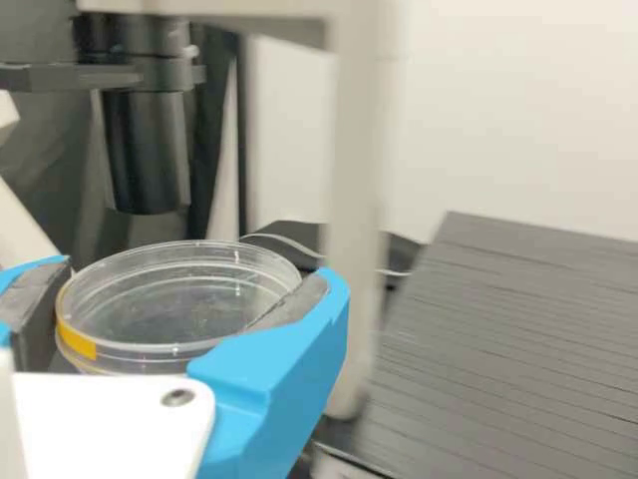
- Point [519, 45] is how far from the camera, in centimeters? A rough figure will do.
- roughly 72 centimeters
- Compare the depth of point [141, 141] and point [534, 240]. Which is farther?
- point [534, 240]
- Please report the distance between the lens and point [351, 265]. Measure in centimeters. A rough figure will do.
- roughly 22 centimeters
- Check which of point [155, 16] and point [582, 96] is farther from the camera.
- point [582, 96]
